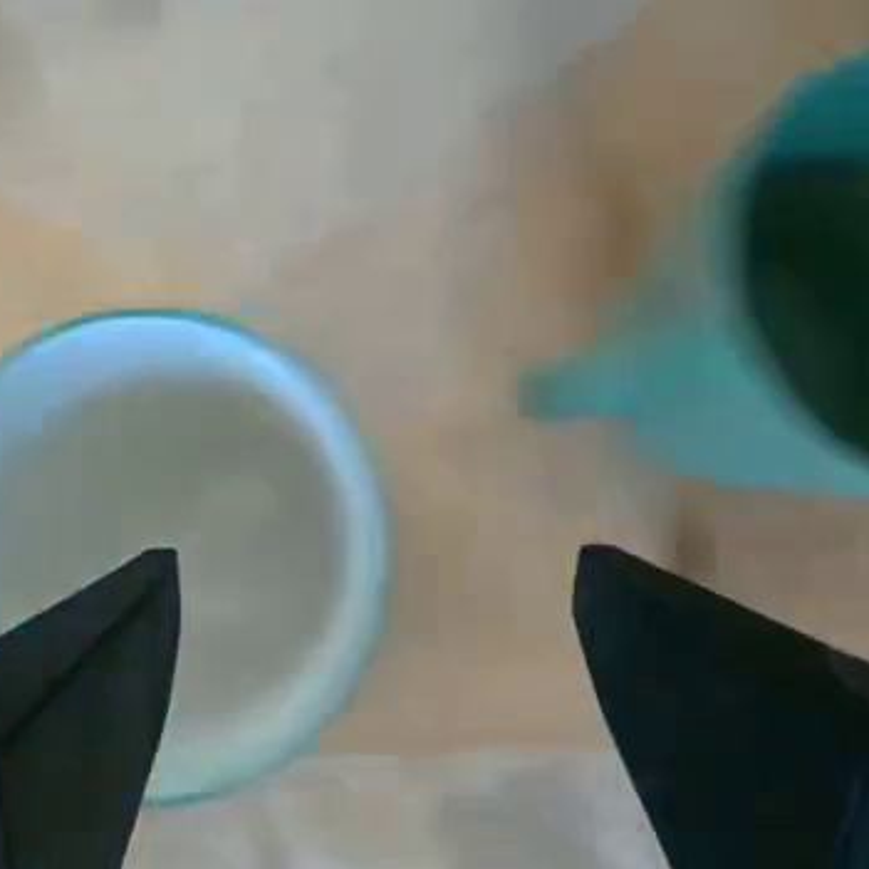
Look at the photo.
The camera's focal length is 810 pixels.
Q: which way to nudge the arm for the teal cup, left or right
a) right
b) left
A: a
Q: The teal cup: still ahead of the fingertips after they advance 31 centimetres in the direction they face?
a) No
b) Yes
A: a
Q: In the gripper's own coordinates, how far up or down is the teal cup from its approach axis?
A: 0.3 centimetres up
